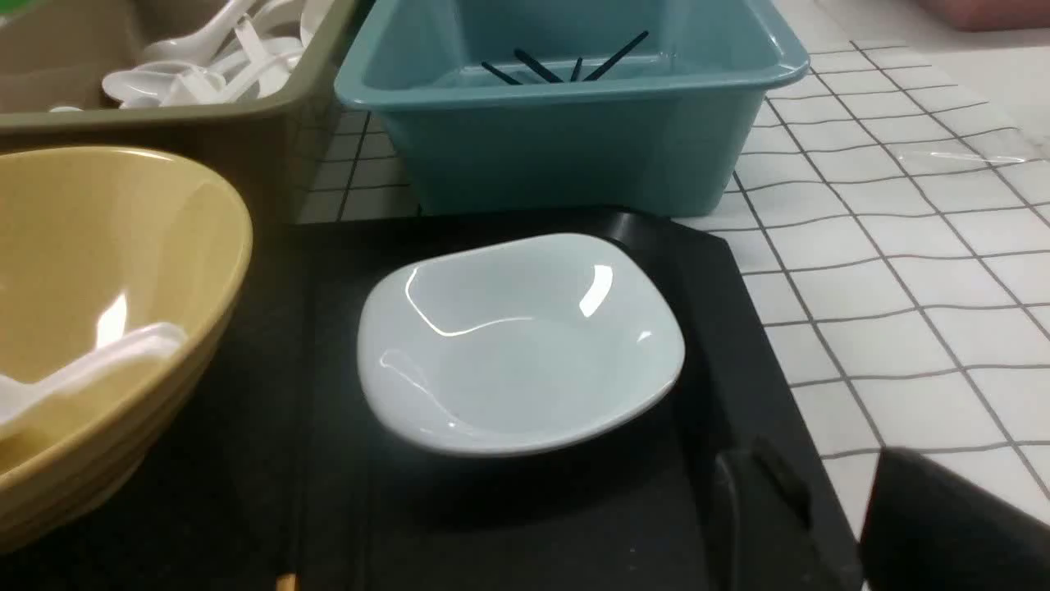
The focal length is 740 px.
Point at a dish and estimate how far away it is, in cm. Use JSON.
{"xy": [517, 345], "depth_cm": 33.2}
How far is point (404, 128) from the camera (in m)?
0.366
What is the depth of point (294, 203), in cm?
43.7
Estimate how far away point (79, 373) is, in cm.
31.2
